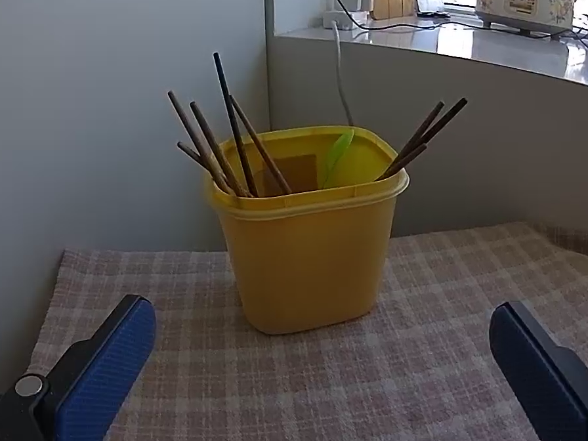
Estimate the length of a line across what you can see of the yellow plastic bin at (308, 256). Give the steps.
Real span: about 17.2 cm
Edge pixels: (289, 130), (350, 319)
Span in pixels = sqrt((350 - 289)^2 + (319 - 130)^2) = 199 px
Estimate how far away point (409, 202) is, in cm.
57.7
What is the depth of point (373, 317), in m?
0.346
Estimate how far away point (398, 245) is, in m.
0.434
